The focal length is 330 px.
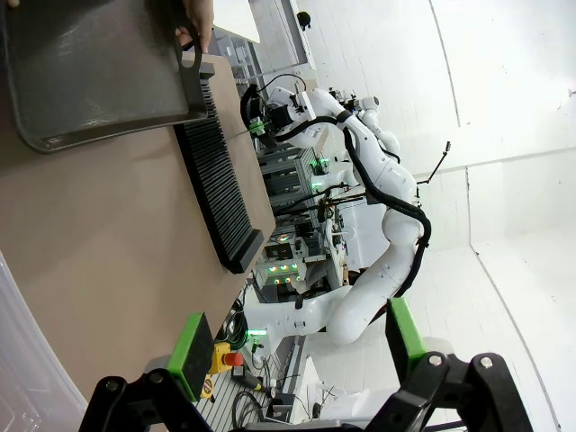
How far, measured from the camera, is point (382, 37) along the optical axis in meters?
3.66

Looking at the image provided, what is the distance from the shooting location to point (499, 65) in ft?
11.18

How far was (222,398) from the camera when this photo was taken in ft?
2.74

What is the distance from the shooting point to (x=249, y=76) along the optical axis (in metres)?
3.83

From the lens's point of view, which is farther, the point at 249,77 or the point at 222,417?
the point at 249,77

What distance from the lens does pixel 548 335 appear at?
2586 mm

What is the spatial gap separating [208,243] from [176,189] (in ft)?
0.47

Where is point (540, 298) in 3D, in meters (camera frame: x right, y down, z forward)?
(3.135, 0.962, 3.105)

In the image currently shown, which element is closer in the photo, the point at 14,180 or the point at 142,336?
the point at 14,180

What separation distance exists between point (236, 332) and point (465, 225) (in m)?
4.64

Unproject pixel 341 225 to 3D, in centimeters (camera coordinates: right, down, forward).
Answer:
(46.9, 4.0, 282.3)

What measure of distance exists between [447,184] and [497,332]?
2242mm

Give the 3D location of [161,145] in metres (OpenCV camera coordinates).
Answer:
(-0.235, -0.140, 0.565)

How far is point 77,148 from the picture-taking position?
0.37m

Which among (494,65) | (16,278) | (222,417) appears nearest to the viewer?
(16,278)

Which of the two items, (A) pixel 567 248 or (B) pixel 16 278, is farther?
(A) pixel 567 248

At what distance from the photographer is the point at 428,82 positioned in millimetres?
3796

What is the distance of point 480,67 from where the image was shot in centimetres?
351.3

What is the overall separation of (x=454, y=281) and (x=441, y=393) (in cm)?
465.6

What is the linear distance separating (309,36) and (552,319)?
4650 millimetres

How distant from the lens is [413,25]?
3.49m

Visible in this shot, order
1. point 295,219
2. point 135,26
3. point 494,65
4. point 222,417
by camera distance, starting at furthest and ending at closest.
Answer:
1. point 494,65
2. point 295,219
3. point 222,417
4. point 135,26

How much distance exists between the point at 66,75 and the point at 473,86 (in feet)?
15.29
